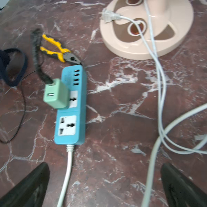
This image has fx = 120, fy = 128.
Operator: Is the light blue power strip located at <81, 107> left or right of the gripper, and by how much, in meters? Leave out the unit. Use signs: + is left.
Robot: +0.05
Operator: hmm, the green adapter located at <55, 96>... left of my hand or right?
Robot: left
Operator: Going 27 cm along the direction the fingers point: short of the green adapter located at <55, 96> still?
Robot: no
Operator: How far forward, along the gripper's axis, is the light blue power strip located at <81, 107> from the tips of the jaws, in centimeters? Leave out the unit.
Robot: 14
